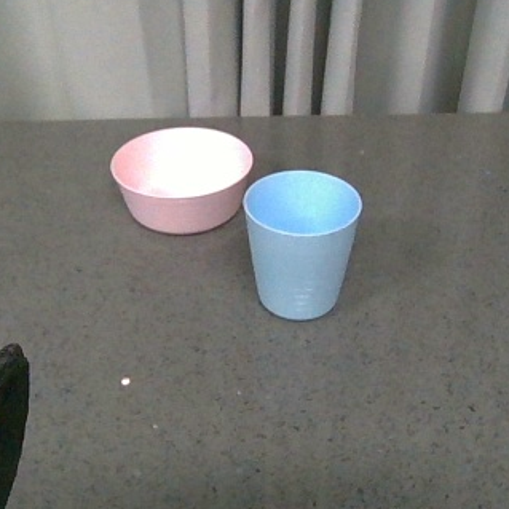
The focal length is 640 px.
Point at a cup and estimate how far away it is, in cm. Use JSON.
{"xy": [302, 213], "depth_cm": 45.5}
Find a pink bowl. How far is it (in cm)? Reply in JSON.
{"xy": [181, 177], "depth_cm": 59.7}
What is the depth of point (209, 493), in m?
0.331
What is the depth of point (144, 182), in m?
0.581
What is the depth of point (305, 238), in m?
0.387
